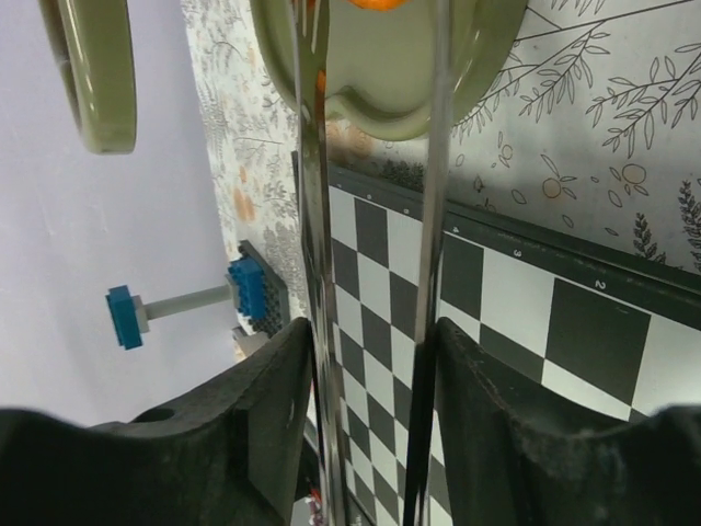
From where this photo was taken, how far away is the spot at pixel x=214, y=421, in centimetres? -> 6.9
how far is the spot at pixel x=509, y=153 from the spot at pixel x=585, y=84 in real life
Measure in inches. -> 1.7
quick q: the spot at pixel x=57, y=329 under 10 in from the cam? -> no
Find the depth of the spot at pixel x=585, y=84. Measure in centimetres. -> 15.9
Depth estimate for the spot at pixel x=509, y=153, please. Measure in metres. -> 0.196
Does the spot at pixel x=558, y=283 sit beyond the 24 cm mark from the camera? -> no
